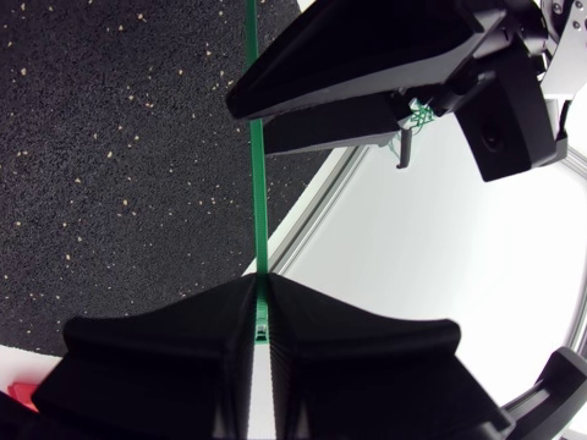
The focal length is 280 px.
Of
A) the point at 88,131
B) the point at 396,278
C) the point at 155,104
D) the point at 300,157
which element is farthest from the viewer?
the point at 396,278

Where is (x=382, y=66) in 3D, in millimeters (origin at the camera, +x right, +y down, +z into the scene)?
(25, -40, 64)

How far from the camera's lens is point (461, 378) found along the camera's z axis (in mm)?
34

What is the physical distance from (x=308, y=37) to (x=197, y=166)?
281mm

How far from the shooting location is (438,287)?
0.530 meters

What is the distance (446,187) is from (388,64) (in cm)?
65.1

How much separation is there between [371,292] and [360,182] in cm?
27.2

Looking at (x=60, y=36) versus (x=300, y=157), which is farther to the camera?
(x=300, y=157)

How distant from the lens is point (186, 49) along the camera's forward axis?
22.8cm

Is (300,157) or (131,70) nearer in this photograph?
(131,70)

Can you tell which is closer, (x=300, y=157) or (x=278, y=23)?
(x=278, y=23)

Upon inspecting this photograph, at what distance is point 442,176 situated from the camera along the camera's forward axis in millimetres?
623

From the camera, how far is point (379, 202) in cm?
64.8

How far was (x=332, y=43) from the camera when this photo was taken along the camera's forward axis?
0.066 m

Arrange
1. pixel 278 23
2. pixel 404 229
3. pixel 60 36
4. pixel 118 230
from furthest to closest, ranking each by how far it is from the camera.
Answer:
pixel 404 229 > pixel 278 23 > pixel 118 230 > pixel 60 36

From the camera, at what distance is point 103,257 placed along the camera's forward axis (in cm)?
26.3

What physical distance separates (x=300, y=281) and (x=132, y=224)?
0.422 metres

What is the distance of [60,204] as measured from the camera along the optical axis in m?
0.196

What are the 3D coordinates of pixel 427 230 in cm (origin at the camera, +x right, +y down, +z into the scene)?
(30.8, 2.6, 58.6)

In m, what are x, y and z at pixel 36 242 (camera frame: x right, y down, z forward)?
(-0.250, 0.027, 0.185)

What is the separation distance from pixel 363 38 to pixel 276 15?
31.4cm

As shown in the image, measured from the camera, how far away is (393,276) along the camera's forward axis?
571 millimetres

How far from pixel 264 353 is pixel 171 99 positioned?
0.543 meters
